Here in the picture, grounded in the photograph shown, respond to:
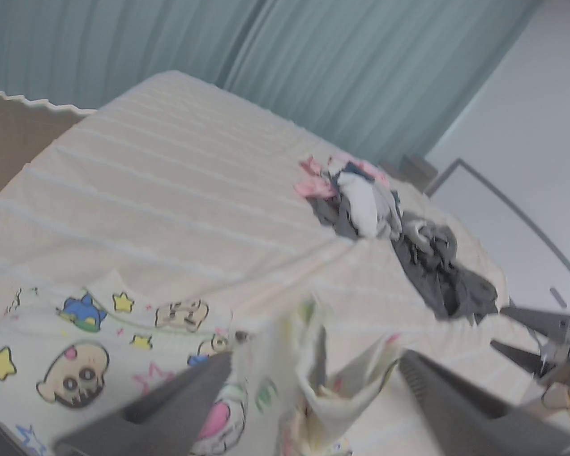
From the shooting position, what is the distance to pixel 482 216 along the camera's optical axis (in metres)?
1.259

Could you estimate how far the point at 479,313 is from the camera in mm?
519

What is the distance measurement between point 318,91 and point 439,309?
4.508 ft

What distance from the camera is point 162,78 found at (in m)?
0.767

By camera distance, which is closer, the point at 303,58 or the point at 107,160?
the point at 107,160

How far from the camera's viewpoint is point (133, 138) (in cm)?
41.7

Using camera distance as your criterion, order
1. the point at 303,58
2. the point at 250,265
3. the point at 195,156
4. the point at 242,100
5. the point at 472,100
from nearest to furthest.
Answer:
the point at 250,265 < the point at 195,156 < the point at 242,100 < the point at 303,58 < the point at 472,100

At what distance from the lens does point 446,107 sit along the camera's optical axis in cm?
152.9

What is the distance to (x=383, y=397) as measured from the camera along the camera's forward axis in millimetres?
248

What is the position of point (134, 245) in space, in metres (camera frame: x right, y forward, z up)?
(-0.184, 0.259, -0.020)

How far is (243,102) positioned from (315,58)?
0.566 m

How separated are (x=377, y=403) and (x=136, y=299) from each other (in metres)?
0.310

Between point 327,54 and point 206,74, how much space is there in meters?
0.705

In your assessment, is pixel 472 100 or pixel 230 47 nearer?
pixel 230 47

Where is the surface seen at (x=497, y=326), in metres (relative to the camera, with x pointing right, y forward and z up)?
(0.799, 0.614, -0.375)

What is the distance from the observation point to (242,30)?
1015 mm

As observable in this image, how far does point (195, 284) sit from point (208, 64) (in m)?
1.332

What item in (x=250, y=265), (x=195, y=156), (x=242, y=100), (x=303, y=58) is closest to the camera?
(x=250, y=265)

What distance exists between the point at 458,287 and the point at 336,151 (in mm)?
910

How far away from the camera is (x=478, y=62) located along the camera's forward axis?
123.5 centimetres

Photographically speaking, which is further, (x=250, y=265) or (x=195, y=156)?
(x=195, y=156)

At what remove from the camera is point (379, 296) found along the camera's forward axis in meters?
0.419

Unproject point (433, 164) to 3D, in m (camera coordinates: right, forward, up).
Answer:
(1.290, 1.759, 0.582)
